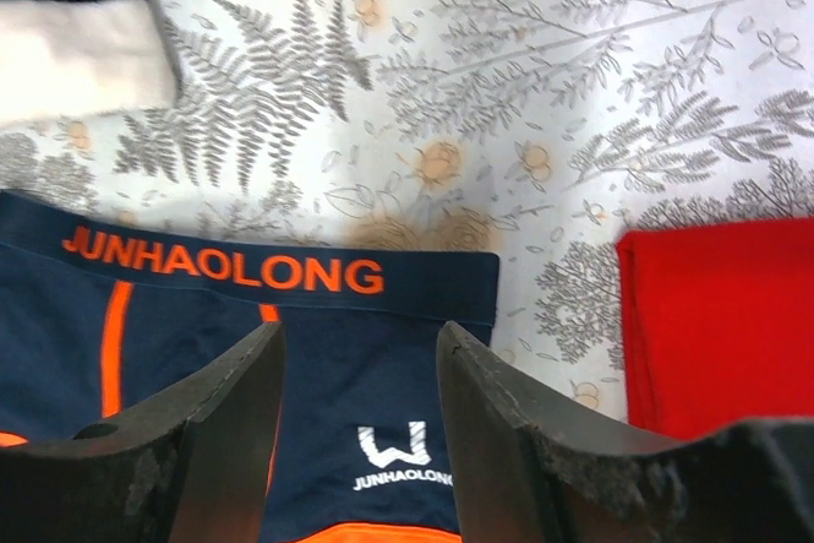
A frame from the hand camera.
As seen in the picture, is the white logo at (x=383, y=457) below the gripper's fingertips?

yes

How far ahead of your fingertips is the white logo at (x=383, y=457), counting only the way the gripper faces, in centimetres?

2.1 centimetres

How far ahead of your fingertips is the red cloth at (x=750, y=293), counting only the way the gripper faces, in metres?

0.044 metres

